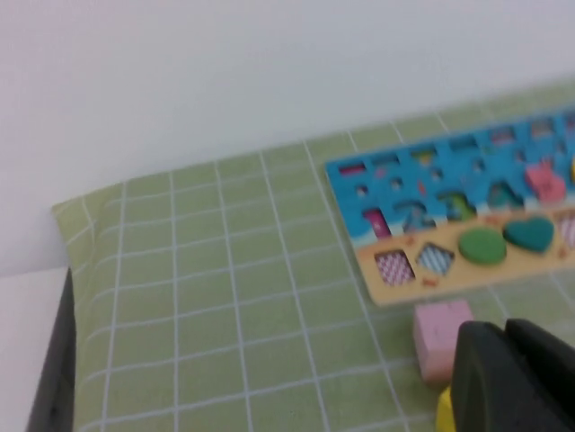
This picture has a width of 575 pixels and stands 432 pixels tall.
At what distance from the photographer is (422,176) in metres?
0.534

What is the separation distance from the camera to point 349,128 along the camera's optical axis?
61.4cm

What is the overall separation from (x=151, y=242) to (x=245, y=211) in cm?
9.5

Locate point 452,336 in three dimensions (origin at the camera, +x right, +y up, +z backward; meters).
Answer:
(0.105, -0.075, -0.357)

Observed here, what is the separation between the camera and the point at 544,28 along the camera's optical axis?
1.901ft

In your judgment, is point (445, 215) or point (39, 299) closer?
point (445, 215)

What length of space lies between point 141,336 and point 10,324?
235 millimetres

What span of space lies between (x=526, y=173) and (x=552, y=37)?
0.586 feet

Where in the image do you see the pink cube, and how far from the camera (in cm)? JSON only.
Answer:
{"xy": [443, 337], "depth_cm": 35.7}

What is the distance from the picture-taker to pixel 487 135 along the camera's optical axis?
570 millimetres

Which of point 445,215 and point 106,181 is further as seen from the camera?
point 106,181

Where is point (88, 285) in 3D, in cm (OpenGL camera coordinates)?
(-18.6, -6.0, -50.9)

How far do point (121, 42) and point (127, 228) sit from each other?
17.5 centimetres

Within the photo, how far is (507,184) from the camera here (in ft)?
1.673

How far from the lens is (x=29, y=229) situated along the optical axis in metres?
0.630

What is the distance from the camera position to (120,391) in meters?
0.398

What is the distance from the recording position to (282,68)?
0.558m
